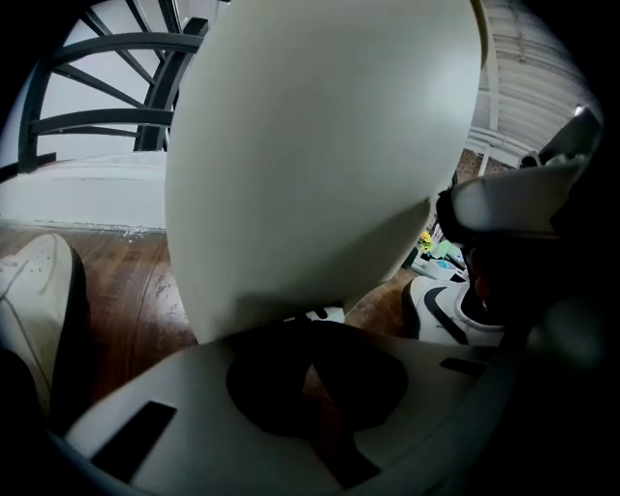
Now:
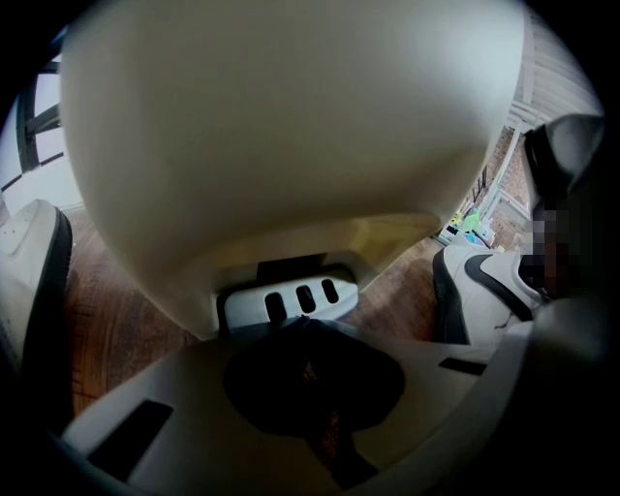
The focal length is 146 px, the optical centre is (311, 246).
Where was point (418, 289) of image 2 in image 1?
[388, 318]
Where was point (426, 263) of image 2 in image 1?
[397, 294]
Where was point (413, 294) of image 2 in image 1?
[383, 323]
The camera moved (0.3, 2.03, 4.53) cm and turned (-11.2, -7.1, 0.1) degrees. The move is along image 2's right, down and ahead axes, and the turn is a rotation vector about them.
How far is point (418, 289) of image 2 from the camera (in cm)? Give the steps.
Match in image 1: (388, 318)
Lens distortion: too large to triangulate
Depth by eye ≈ 21.6 cm
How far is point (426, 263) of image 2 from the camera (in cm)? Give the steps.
Match in image 1: (397, 294)
Lens distortion: too large to triangulate
Depth by eye ≈ 29.7 cm
